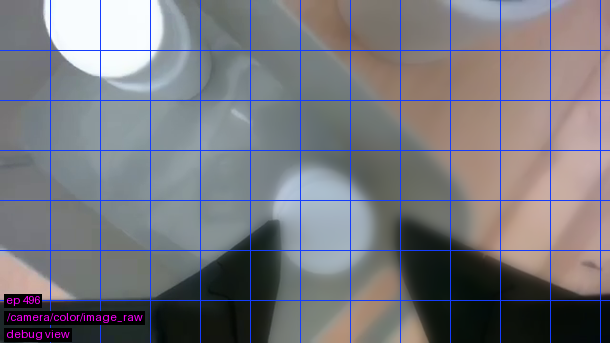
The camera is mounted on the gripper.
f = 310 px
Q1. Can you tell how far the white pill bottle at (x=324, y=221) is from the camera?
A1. 11.1 cm.

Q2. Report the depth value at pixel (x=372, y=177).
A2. 18.4 cm.

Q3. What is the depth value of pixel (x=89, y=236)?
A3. 15.4 cm.

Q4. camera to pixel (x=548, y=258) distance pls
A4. 21.0 cm.

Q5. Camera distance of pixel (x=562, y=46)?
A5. 19.3 cm.

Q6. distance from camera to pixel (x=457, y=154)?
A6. 19.3 cm.

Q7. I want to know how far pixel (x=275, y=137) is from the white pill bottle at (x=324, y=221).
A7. 8.0 cm.

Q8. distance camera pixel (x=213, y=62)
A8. 16.9 cm.

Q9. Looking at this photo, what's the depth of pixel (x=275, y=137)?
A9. 17.8 cm.

